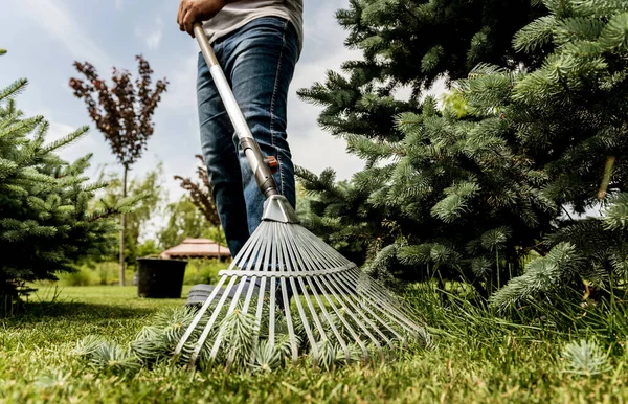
What's the camera depth reading for the rake located at column 291, row 284?
1) 0.69 meters
2) 4.58 meters
3) 2.43 meters
4) 1.29 meters
Answer: 4)
I wonder if the metal pole handle located at column 238, row 116 is further away from the camera than the black bucket located at column 160, row 277.
1) No
2) Yes
Answer: 1)
Roughly how much farther back than the point at column 276, row 215 is the point at column 416, row 162?
1) 0.42 meters
2) 0.23 meters
Answer: 2)
Tell me which of the point at column 533, row 152 and the point at column 486, row 84 is more distant from the lens.
1) the point at column 486, row 84
2) the point at column 533, row 152
Answer: 2)
What's the as-the-crow-flies distance from the rake located at column 291, row 284 to the black bucket located at column 160, row 277?
1) 3.01 meters
2) 4.51 meters
3) 10.16 meters
4) 6.77 meters
Answer: 1)
How long would a straight line from the metal pole handle located at column 238, row 116 to the point at column 416, row 162 be?
1) 1.68 meters
2) 0.94 meters
3) 0.29 meters
4) 0.52 meters
Answer: 4)
